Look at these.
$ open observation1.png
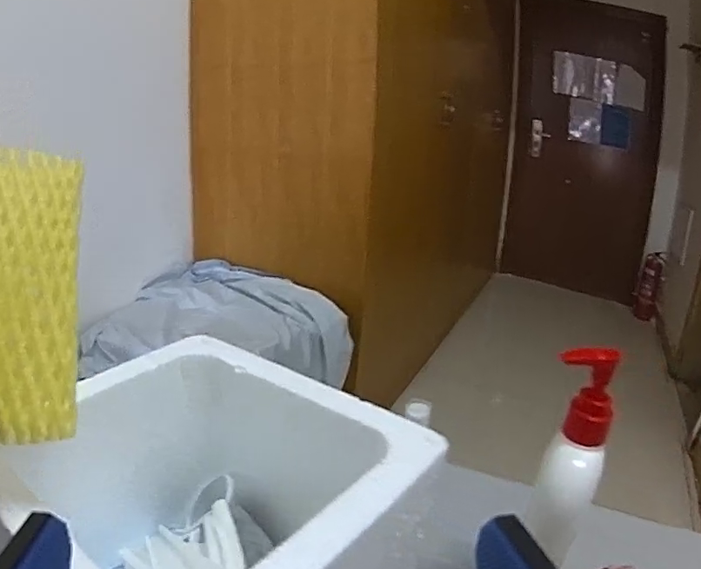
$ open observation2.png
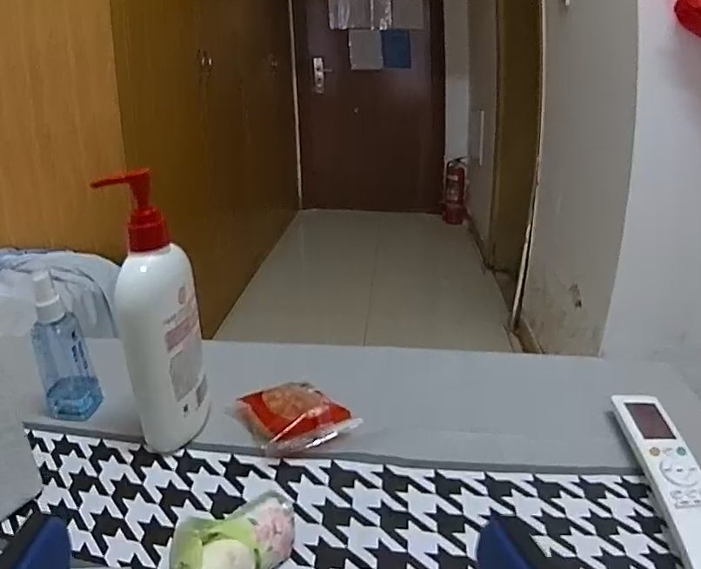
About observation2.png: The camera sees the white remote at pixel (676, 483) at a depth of 0.30 metres.
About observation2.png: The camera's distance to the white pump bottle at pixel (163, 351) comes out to 0.33 metres.
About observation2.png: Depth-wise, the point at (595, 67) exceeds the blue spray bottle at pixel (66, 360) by 0.91 metres.
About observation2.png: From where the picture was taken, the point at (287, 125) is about 3.50 metres away.
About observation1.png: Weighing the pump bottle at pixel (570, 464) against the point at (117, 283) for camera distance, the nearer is the pump bottle at pixel (570, 464).
